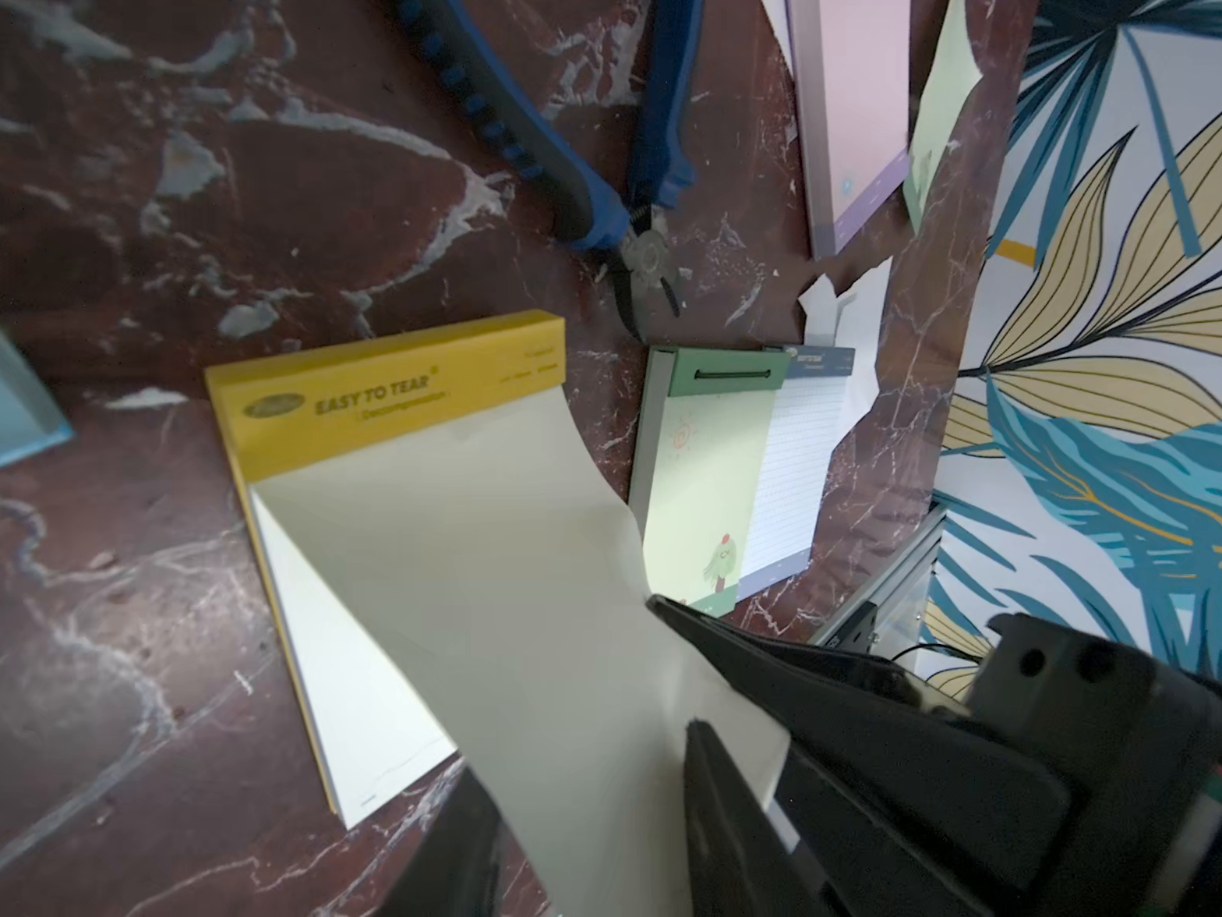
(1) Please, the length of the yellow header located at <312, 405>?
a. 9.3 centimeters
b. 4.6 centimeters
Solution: a. 9.3 centimeters
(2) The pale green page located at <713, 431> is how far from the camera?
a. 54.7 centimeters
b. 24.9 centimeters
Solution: b. 24.9 centimeters
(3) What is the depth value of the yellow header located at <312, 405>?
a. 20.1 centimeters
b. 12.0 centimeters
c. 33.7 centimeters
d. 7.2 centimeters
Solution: b. 12.0 centimeters
